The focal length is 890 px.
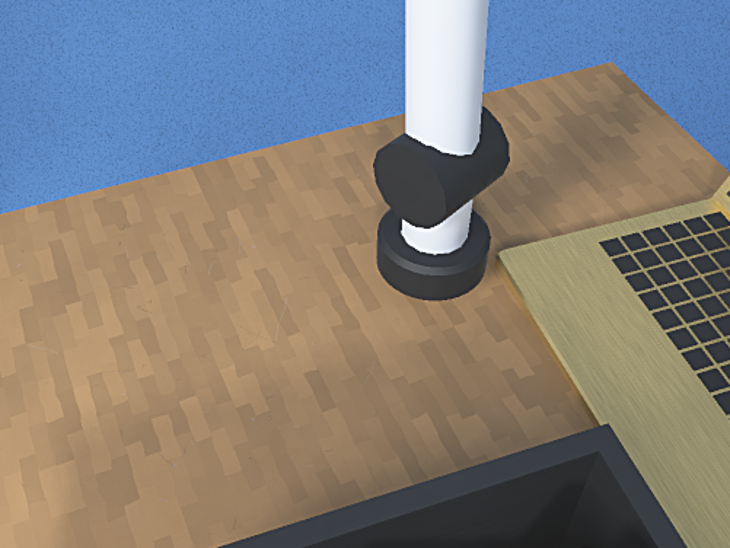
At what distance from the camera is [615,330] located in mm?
620

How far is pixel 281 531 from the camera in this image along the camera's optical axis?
1.294 ft

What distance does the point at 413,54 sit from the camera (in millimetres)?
533

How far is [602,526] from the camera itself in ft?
1.45

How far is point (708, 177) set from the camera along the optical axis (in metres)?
0.75

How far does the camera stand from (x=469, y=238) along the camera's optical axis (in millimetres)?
647

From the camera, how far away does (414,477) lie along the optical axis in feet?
1.80

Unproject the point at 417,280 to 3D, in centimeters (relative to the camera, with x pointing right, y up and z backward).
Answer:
(3.8, -0.5, -63.3)

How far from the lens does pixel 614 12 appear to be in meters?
2.64

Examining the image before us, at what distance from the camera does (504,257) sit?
2.187 ft
